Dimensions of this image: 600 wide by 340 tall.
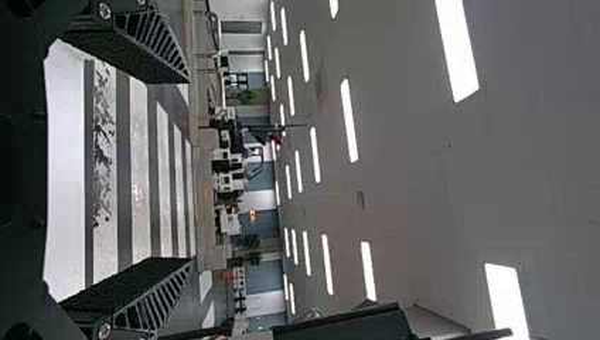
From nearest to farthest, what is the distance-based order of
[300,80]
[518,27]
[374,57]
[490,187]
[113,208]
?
[518,27]
[490,187]
[113,208]
[374,57]
[300,80]

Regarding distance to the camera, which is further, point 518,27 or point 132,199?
point 132,199

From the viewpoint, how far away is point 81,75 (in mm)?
676

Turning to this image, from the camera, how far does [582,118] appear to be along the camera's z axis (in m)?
1.46

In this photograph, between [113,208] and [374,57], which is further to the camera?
[374,57]

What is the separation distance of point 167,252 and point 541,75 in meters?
4.19

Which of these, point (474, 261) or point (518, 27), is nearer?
point (518, 27)

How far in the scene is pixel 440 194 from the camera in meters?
2.61

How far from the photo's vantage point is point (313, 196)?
7.49m

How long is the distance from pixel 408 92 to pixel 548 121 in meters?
1.50

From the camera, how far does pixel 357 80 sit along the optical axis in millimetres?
4270

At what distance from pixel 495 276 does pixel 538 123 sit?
1.04 m

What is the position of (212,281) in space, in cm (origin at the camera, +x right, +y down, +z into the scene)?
(-241.0, 295.4, 804.2)

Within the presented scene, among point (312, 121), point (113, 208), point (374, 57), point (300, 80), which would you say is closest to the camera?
point (113, 208)

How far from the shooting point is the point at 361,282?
4.64m

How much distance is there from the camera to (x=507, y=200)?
1.92 meters

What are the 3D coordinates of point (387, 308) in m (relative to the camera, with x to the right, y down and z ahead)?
(0.449, 0.762, 1.672)

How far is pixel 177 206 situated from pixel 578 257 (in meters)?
4.69

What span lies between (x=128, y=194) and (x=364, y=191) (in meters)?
2.87

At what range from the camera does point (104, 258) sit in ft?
7.50

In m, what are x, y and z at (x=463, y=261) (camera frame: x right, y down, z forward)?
(1.235, 0.723, 2.381)

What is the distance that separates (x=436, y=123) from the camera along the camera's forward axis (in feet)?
8.53

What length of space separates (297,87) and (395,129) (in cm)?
532.6
